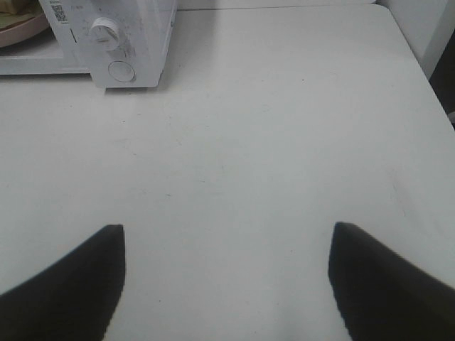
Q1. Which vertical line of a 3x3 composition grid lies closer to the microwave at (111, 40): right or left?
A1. Left

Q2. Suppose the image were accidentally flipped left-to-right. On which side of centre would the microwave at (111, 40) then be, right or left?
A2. Right

